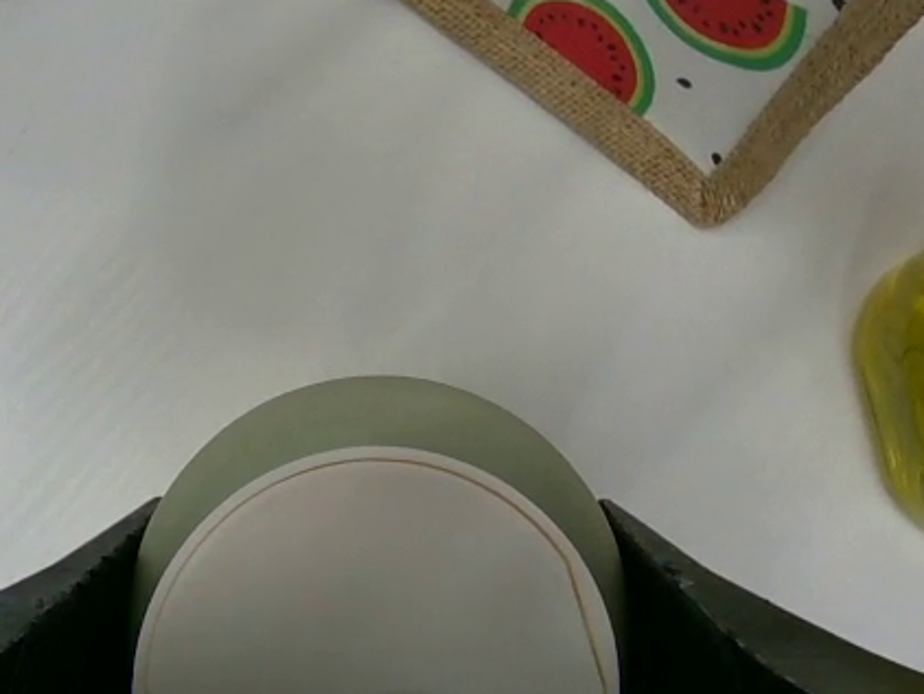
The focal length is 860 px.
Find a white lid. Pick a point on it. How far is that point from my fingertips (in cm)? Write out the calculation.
Where the fingertips would meet: pixel (383, 515), depth: about 14.9 cm
White lid: pixel (377, 675), depth: about 8.7 cm
Forward = object depth - fingertip depth = 8.7 - 14.9 = -6.2 cm
Right of the fingertips: about 0.1 cm
Down from the fingertips: about 0.8 cm
Distance = sqrt(forward^2 + right^2 + down^2) = sqrt((-6.2)^2 + 0.1^2 + 0.8^2) = 6.3 cm
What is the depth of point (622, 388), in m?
0.243
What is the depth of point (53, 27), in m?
0.255
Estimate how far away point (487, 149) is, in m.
0.251
